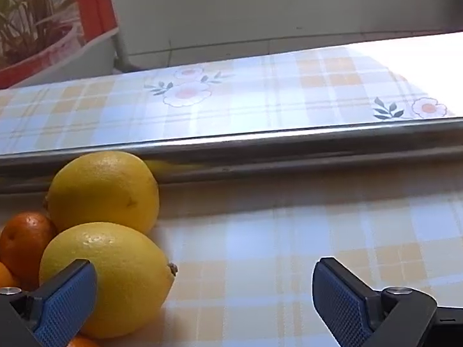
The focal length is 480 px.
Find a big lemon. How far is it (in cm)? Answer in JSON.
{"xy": [132, 268], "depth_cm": 20.7}
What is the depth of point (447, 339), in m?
0.083
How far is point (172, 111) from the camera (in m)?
0.371
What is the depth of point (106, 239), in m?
0.211
